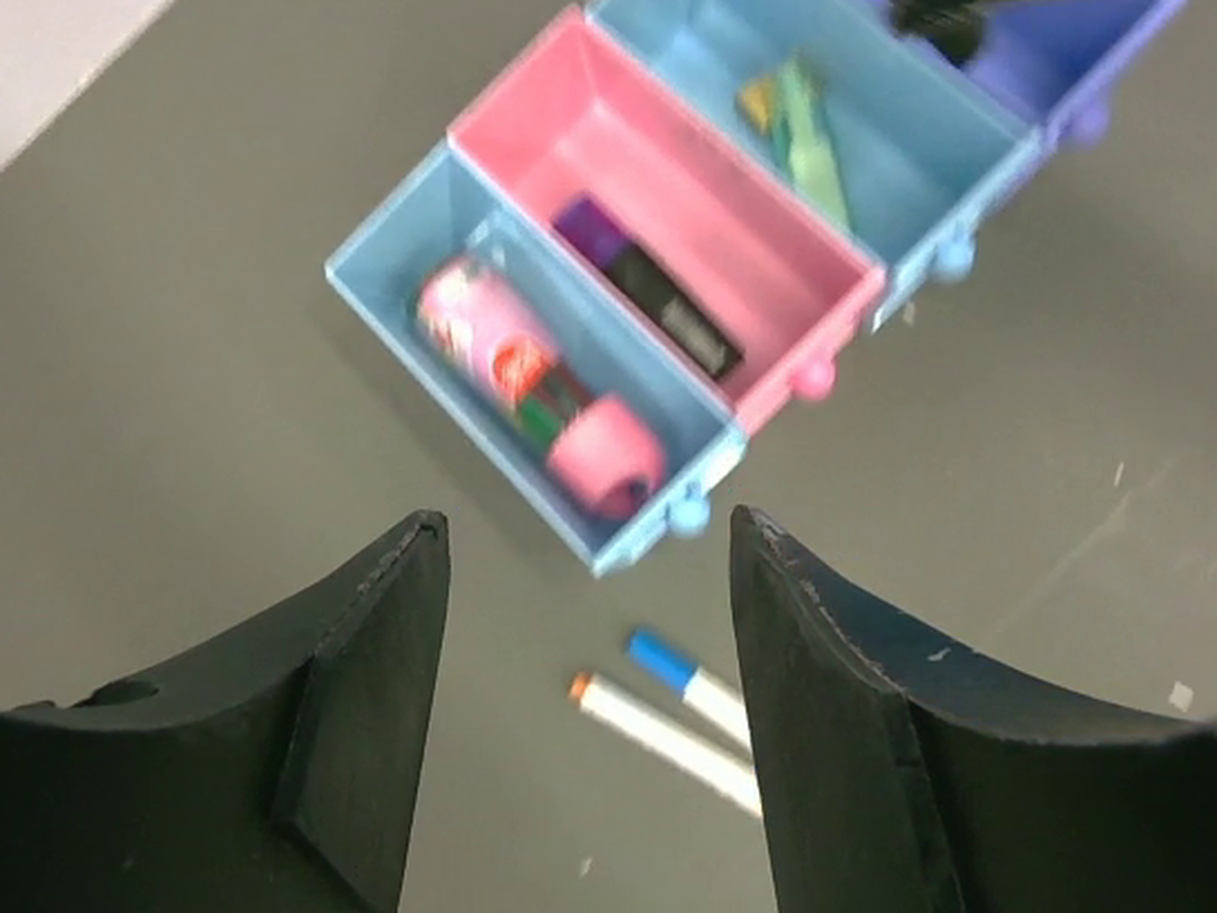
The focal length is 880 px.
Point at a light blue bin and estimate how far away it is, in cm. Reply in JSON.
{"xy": [445, 210], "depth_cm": 38.4}
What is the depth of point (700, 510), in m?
0.345
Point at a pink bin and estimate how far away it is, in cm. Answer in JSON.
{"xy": [575, 121], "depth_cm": 41.6}
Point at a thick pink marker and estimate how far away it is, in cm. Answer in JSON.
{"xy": [595, 445], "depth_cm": 35.2}
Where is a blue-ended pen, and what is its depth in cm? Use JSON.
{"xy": [697, 686], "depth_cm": 36.9}
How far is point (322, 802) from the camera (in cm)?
8.3
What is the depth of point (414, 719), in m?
0.124
